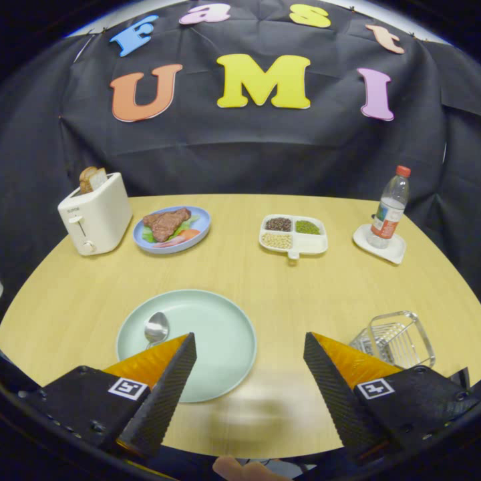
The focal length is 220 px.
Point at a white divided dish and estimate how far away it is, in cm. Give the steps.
Location: (308, 242)
Edges: (259, 234), (327, 240)
Span in pixels = √((327 − 259)² + (240 − 234)²) = 68 px
Physical span ≈ 16.1 cm
Depth = focal length × physical span / span in pixels = 220 × 16.1 / 68 = 52.1 cm
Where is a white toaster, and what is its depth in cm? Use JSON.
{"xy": [94, 212], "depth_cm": 35.7}
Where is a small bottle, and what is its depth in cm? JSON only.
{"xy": [394, 198], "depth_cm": 39.2}
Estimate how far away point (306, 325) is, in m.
0.312
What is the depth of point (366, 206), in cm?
68.0
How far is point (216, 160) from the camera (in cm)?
78.0
